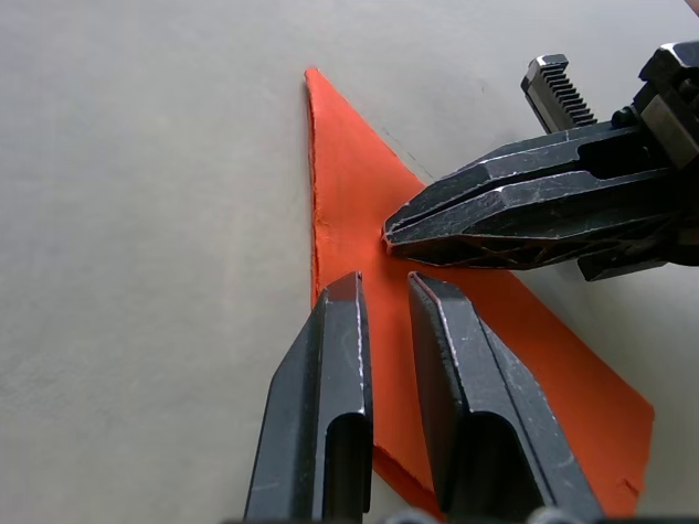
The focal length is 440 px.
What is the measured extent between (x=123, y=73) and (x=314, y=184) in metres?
0.06

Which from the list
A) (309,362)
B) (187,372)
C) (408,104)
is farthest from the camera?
(408,104)

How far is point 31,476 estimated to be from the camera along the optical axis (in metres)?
0.07

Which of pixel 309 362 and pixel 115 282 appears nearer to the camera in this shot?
pixel 309 362

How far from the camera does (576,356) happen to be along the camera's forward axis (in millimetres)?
140

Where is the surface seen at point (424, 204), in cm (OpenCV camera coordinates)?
(2.0, -1.5, 11.6)

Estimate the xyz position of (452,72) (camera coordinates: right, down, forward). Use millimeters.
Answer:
(44, -82, 186)

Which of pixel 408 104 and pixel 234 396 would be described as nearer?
pixel 234 396

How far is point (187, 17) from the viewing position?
132 mm

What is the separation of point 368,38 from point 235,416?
14.8 centimetres

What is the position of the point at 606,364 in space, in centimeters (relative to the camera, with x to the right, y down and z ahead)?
(8.7, 3.5, 14.5)

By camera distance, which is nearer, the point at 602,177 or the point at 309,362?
the point at 309,362

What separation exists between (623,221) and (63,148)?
140 millimetres

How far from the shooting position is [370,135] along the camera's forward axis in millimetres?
140

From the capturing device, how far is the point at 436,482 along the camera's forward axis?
0.231ft

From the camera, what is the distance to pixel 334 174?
0.411 ft

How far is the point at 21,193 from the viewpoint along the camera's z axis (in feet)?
0.31

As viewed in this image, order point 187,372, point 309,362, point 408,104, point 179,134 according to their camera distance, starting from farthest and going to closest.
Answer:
point 408,104
point 179,134
point 187,372
point 309,362

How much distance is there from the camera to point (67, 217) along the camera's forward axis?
0.311ft

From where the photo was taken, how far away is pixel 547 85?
165mm

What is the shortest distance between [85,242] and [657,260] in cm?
16.4

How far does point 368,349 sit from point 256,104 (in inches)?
3.55

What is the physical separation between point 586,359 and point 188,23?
166 millimetres
